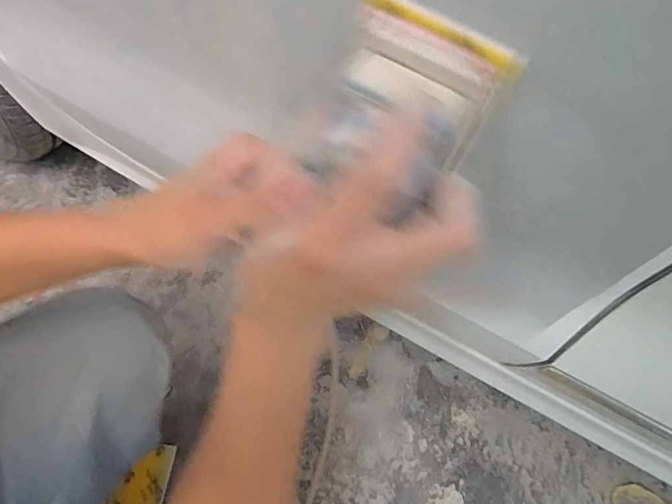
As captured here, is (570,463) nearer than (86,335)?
No

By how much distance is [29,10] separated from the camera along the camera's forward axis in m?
0.399

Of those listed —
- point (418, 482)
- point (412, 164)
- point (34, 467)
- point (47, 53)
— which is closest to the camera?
point (412, 164)

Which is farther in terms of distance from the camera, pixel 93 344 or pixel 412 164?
pixel 93 344

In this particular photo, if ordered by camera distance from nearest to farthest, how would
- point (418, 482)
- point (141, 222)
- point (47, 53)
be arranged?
1. point (141, 222)
2. point (47, 53)
3. point (418, 482)

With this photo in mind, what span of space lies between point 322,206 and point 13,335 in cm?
32.3

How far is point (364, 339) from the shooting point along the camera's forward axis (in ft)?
2.445

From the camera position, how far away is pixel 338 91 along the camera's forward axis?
0.664 feet

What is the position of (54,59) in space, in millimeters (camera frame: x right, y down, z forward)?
(-286, -195, 433)

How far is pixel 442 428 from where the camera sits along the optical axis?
675 mm

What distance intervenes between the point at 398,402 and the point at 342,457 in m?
0.125

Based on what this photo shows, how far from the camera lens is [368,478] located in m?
0.636

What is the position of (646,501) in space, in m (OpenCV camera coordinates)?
(0.465, 0.374, 0.619)

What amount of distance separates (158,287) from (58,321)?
0.432 meters

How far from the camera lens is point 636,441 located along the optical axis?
41.4cm

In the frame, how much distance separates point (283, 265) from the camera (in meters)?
0.211

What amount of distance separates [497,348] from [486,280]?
0.104 meters

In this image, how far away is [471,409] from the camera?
2.266 ft

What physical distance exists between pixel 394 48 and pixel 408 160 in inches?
2.12

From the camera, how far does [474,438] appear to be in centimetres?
66.6

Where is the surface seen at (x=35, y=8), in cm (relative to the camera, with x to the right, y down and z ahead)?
(-27.3, -22.0, 38.9)

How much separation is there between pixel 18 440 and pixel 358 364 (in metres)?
0.498

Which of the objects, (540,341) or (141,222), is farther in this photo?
(540,341)
